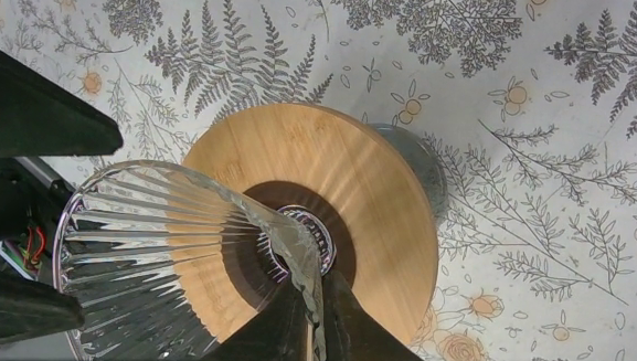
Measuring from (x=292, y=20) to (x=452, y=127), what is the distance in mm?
128

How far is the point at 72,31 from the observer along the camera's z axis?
0.408 meters

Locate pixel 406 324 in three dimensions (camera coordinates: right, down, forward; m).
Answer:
(0.034, 0.054, 0.177)

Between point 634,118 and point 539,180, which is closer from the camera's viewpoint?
point 634,118

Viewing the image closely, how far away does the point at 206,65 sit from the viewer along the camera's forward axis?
14.16 inches

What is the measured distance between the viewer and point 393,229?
17.3 centimetres

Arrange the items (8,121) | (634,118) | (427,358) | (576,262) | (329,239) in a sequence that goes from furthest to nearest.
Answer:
1. (427,358)
2. (576,262)
3. (634,118)
4. (329,239)
5. (8,121)

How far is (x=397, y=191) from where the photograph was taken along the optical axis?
17.0cm

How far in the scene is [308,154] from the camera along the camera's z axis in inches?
7.15

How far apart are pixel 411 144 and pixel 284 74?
101mm

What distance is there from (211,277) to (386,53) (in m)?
0.181

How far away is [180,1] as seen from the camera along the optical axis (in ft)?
1.180

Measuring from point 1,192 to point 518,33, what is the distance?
1.468 feet

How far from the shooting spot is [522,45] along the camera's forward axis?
27.4 cm

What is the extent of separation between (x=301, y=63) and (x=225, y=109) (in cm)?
7.0

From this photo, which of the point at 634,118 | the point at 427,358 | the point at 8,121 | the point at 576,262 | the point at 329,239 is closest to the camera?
the point at 8,121

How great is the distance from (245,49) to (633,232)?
271 mm

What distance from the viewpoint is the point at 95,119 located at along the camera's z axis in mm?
159

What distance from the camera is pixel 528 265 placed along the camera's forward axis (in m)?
0.292

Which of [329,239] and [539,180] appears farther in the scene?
[539,180]

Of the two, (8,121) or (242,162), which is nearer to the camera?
(8,121)

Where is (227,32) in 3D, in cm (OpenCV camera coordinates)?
(-6.4, -10.5, 34.8)

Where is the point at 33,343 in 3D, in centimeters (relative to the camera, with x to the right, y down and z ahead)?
(-31.4, 18.0, 51.1)
